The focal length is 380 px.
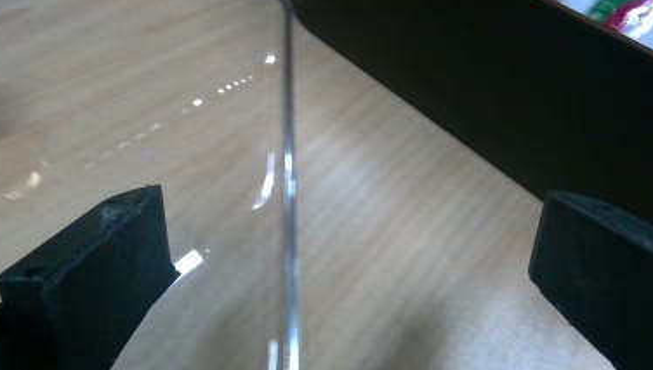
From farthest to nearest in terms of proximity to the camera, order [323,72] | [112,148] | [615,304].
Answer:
[323,72], [112,148], [615,304]

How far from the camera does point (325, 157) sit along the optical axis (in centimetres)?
15.0

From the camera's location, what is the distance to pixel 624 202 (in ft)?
0.396

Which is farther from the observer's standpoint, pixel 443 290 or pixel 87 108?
pixel 87 108

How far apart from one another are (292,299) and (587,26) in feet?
0.373

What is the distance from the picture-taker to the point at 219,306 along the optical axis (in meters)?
0.117

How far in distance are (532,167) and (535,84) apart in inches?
1.30

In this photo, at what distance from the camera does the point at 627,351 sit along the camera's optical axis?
0.064 metres

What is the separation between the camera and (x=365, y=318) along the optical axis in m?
0.119

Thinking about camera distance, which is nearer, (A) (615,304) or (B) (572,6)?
(A) (615,304)

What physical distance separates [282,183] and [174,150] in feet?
0.150

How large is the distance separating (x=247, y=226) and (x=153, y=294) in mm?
54

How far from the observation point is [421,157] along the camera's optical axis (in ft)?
0.503

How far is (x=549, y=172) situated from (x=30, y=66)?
22.2 centimetres

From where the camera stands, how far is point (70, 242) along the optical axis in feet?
0.203

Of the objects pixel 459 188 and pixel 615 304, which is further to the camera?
pixel 459 188

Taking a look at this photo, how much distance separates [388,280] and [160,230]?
75 millimetres

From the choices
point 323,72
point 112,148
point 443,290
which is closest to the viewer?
point 443,290

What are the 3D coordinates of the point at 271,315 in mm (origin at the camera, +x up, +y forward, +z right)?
(-41, 117, -17)

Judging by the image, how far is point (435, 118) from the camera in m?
0.162

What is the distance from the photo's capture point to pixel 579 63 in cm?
10.8

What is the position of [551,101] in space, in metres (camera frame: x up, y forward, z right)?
(0.026, 0.120, 0.070)

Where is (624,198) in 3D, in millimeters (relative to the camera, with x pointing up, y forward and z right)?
(-4, 120, 93)
